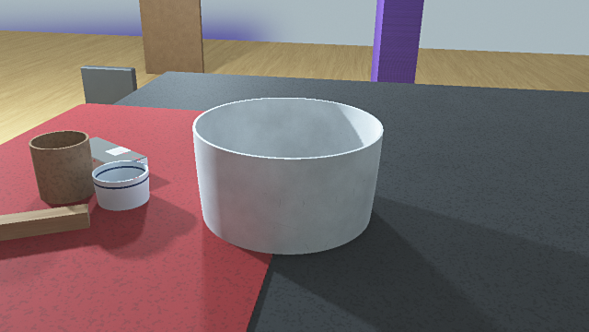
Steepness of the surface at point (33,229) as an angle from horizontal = 90 deg
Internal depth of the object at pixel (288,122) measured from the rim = 7.4 centimeters
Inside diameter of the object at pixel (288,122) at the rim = 15.6 centimeters
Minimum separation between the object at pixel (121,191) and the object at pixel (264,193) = 5.0 centimeters
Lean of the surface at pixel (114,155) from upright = 90 deg
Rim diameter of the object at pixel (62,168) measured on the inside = 4.7 centimeters
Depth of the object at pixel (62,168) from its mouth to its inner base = 4.8 centimeters
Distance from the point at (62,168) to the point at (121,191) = 5.8 centimeters
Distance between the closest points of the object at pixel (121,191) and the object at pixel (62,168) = 0.9 centimeters
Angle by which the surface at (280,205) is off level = 87 deg
